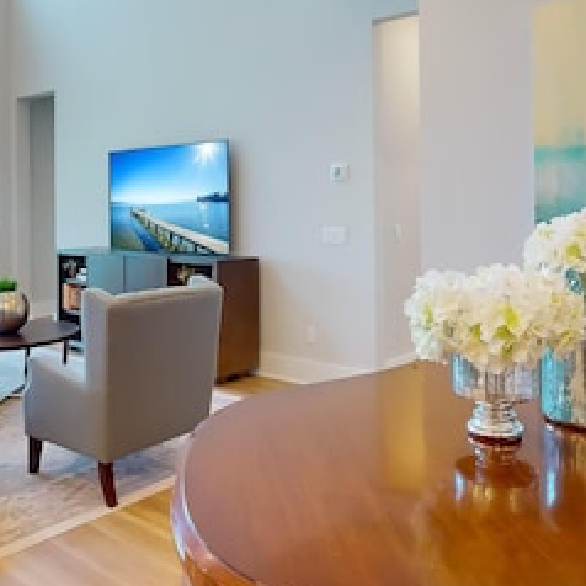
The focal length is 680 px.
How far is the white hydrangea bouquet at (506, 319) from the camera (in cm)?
112.2
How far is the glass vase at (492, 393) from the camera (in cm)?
119.9
